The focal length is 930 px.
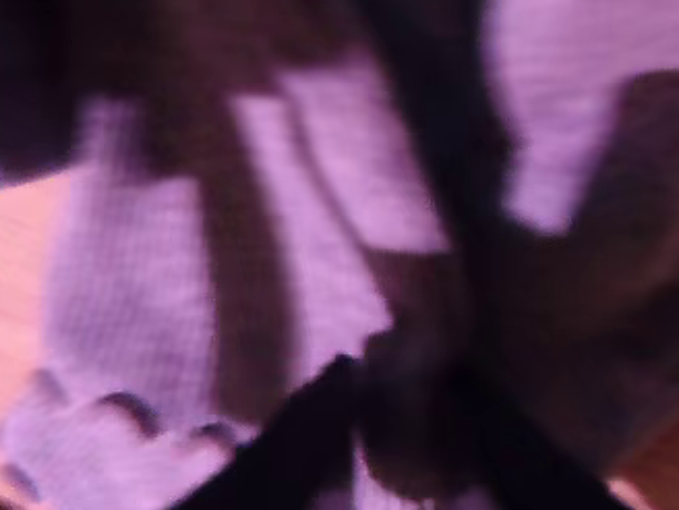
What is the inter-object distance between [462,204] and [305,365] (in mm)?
41

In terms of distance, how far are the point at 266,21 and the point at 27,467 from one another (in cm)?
10.9

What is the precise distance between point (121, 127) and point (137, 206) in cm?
1.4

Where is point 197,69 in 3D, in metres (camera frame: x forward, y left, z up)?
(0.150, 0.023, 0.030)

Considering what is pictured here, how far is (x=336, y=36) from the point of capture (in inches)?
5.05

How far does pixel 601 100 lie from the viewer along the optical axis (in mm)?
116

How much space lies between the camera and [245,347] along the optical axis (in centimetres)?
16.4

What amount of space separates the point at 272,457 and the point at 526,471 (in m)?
0.026

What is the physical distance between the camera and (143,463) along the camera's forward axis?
0.183 m

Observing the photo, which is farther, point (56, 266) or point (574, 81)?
point (56, 266)

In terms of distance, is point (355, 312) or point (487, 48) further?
point (355, 312)

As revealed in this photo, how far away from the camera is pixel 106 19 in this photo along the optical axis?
6.17 inches

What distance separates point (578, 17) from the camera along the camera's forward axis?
0.374ft

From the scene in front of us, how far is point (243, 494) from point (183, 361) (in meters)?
0.081

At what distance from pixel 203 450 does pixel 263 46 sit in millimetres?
77

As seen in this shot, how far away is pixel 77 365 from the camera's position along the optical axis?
18.2cm

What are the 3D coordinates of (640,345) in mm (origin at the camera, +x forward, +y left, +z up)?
(121, -39, -12)

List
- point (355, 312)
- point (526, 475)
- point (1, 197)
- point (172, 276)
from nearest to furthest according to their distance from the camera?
point (526, 475) < point (355, 312) < point (172, 276) < point (1, 197)

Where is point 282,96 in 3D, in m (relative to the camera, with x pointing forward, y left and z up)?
(0.137, 0.008, 0.023)

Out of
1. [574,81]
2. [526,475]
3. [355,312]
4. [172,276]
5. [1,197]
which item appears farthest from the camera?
[1,197]

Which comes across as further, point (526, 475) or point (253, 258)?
point (253, 258)

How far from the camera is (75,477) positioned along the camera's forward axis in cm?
19.1

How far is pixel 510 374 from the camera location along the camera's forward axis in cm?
13.1
